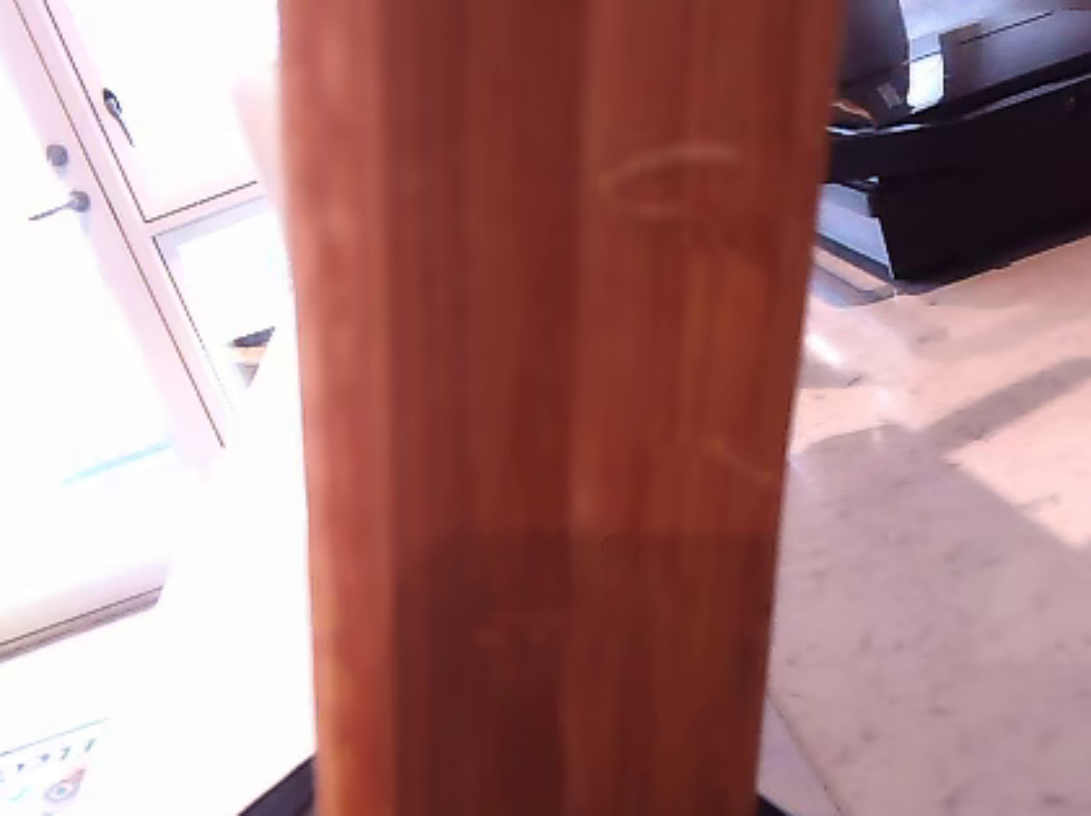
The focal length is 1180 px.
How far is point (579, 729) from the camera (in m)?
0.095
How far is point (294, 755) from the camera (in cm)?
40.5
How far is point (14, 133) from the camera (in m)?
2.520
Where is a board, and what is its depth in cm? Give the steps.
Pixel: (540, 560)
Opposite edges: (309, 533), (778, 533)
Span in the image = 778 - 309 = 469 px
True span ≈ 3.6 cm
Distance = focal length · true span / span in the image = 1180 · 3.6 / 469 = 9.1 cm
